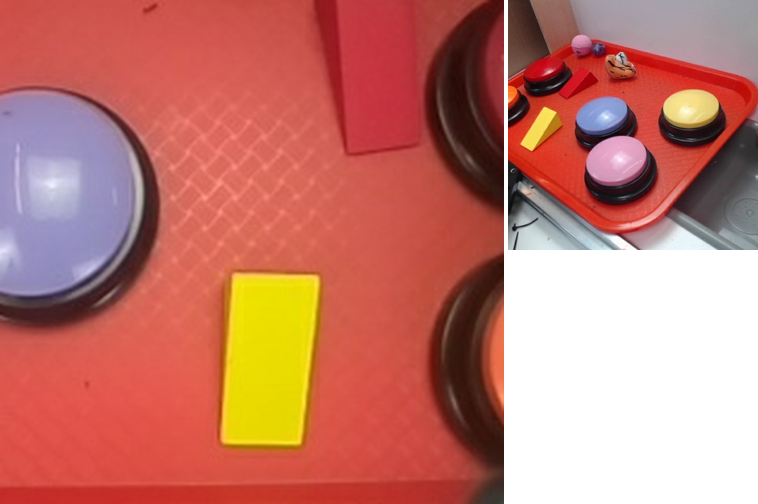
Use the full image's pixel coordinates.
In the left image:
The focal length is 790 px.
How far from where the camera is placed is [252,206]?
0.986 feet

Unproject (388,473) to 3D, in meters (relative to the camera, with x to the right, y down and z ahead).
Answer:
(0.051, 0.082, 0.292)

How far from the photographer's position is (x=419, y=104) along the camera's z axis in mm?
308

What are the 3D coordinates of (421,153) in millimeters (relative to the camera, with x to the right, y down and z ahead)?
(65, -37, 311)

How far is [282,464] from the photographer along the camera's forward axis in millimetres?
288

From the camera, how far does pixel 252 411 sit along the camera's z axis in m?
0.281

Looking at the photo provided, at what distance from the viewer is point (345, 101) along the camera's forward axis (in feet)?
0.990

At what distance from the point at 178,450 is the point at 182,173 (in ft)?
0.339

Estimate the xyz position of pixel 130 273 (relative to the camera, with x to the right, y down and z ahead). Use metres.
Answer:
(-0.043, 0.007, 0.281)

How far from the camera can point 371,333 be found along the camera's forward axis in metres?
0.299

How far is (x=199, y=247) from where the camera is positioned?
0.296 meters

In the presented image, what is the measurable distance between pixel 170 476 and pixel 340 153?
5.38 inches

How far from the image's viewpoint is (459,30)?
12.25 inches

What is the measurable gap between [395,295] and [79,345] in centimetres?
11.9

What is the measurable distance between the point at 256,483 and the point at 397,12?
0.180m

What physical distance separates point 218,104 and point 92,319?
0.095m

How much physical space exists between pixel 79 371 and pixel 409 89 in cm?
16.2

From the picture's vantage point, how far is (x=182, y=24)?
308 millimetres
